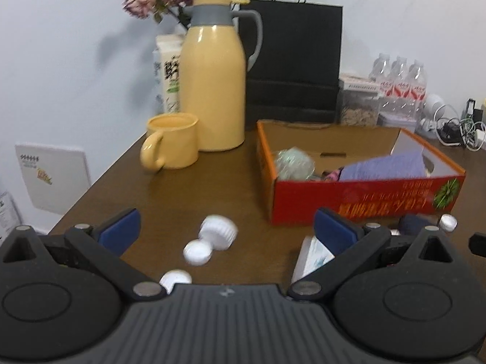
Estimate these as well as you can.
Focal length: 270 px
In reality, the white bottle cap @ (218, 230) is 3.9 centimeters wide.
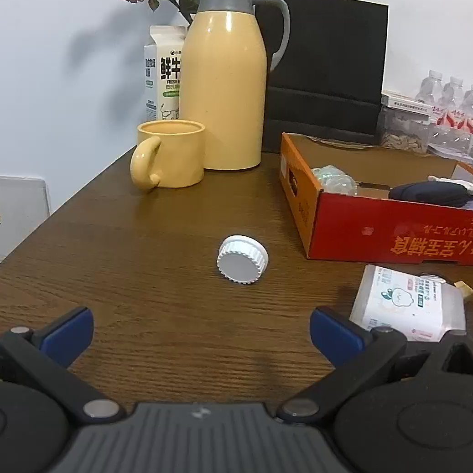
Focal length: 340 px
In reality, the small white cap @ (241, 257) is 3.9 centimeters wide.
